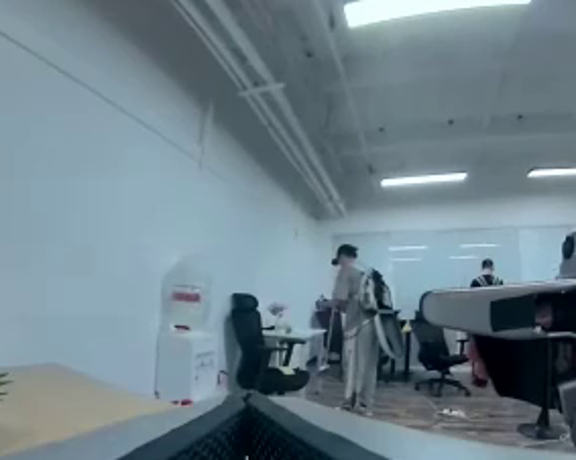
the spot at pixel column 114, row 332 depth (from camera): 144 cm
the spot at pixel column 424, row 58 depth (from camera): 323 cm
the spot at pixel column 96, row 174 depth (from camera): 141 cm
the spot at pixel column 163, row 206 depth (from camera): 192 cm
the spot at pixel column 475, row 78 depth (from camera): 346 cm
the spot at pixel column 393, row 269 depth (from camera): 523 cm
